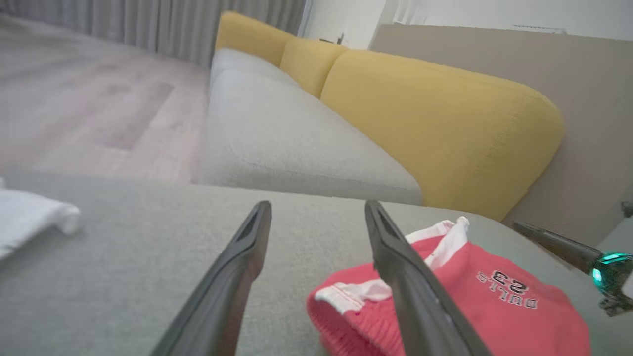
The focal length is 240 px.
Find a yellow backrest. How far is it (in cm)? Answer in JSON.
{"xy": [462, 124], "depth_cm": 66.1}
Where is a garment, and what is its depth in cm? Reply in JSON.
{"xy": [524, 318], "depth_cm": 21.4}
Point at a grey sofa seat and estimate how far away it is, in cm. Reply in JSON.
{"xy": [282, 146], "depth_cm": 52.2}
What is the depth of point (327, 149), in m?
0.587
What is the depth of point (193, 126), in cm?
131.2
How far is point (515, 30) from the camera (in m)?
0.845
